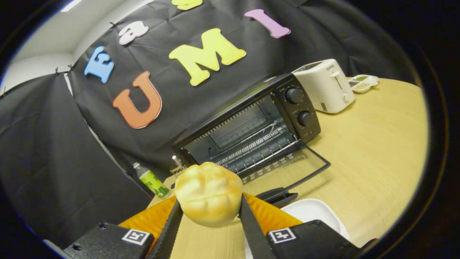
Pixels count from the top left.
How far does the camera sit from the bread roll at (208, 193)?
Approximately 11.8 centimetres.
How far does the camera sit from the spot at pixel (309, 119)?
Approximately 29.3 centimetres.
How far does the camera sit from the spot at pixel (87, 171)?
Approximately 50.2 centimetres.
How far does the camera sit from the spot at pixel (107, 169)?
Approximately 62.4 centimetres.
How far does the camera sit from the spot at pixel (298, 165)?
Approximately 29.2 centimetres.
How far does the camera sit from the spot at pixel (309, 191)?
Approximately 21.3 centimetres.
